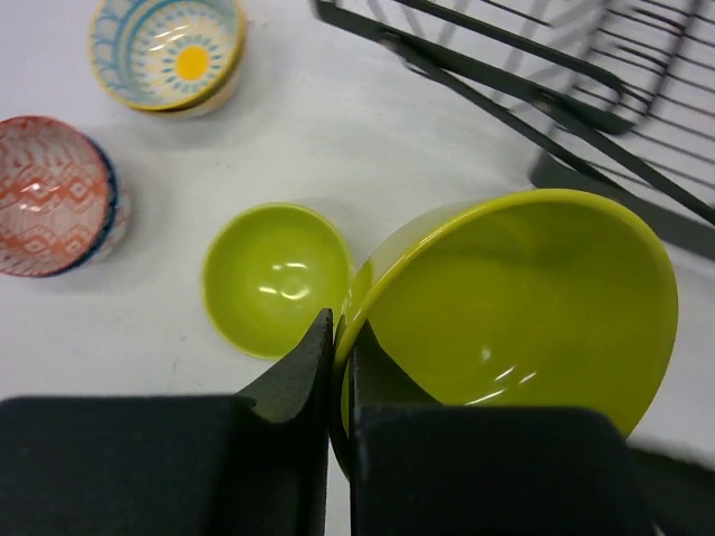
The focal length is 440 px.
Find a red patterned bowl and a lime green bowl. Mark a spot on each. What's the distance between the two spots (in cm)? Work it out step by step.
Red patterned bowl: pixel (53, 172), depth ≈ 35.6 cm
Lime green bowl: pixel (276, 265), depth ≈ 34.8 cm
Offset in the image plane ≈ 20.3 cm
Depth offset = 35.6 - 34.8 = 0.8 cm
Total distance = √(offset in the image plane² + depth offset²) = √(20.3² + 0.8²) = 20.3 cm
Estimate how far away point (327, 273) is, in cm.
33.8
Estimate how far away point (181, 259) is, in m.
0.377
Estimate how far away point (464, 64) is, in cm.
24.8
